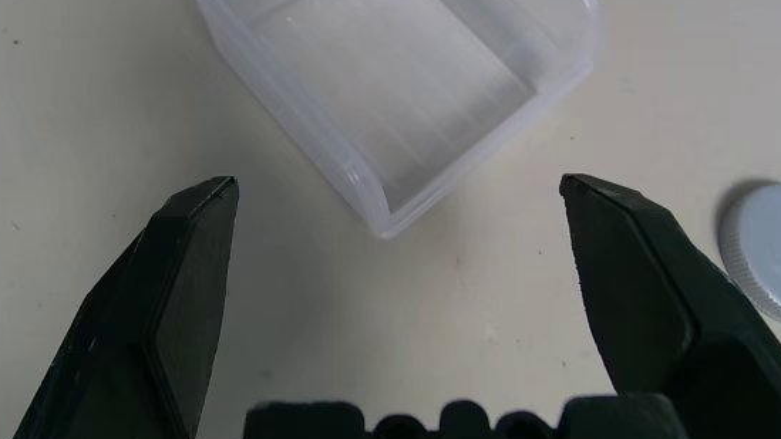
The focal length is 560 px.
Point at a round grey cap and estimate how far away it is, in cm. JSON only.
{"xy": [777, 247], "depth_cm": 18.8}
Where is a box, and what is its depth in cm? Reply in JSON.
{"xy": [386, 22], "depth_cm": 21.2}
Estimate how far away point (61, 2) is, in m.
0.20
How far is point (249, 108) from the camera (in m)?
0.20
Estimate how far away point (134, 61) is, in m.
0.20
